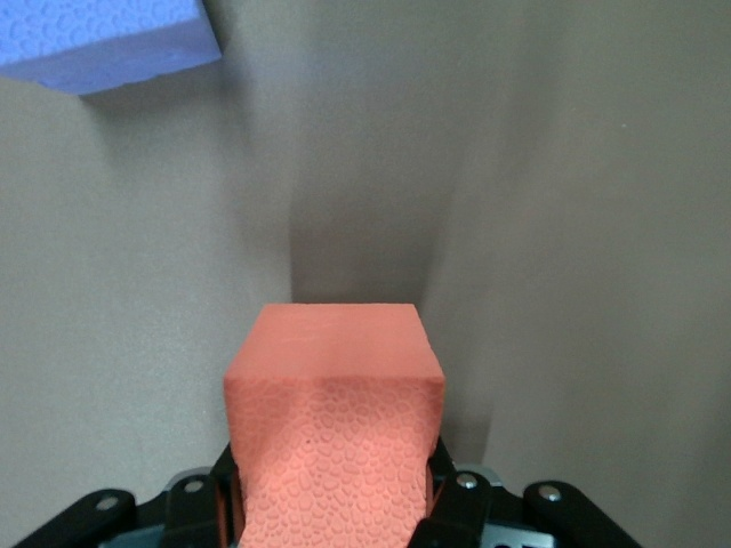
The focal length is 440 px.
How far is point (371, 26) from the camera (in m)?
0.181
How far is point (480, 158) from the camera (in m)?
0.206
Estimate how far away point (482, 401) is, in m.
0.249
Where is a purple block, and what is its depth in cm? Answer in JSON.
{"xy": [72, 46], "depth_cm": 11.2}
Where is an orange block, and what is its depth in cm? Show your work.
Location: (334, 387)
Edges: (230, 425), (439, 425)
Size in the image = 439 - 230 = 209 px
Actual size ≈ 5.7 cm
Depth = focal length · actual size / size in the image = 440 · 5.7 / 209 = 12.0 cm
